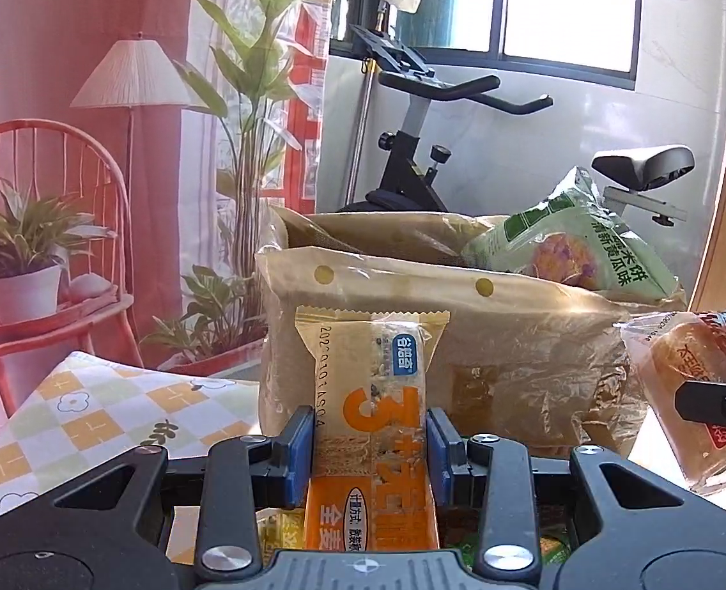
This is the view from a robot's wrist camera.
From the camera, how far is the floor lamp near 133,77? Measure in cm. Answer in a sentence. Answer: In this image, the depth of the floor lamp near 133,77 is roughly 68.5 cm.
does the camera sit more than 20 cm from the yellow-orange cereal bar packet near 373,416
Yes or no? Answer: no
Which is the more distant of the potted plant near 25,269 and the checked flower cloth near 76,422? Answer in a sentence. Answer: Depth comparison of the potted plant near 25,269 and the checked flower cloth near 76,422: the farther is the potted plant.
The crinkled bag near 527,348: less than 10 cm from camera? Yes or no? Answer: no
